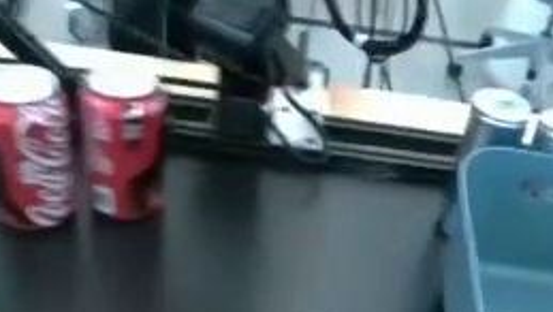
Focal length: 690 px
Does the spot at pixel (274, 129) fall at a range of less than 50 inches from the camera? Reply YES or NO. YES.
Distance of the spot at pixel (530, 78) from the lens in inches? 111.7
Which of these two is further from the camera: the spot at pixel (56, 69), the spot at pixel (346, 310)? spot at pixel (56, 69)
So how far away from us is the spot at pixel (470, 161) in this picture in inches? 21.5
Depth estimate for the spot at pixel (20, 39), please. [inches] 25.7
